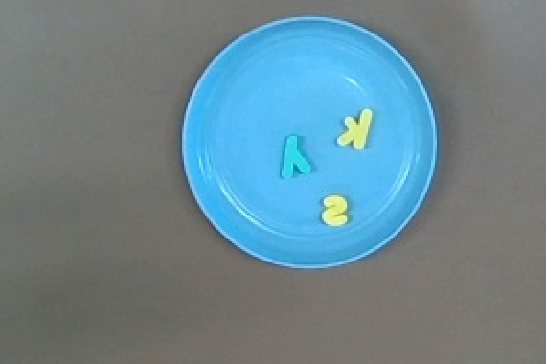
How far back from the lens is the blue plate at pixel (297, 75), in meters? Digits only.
0.595

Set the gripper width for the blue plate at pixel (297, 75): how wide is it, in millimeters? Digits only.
198

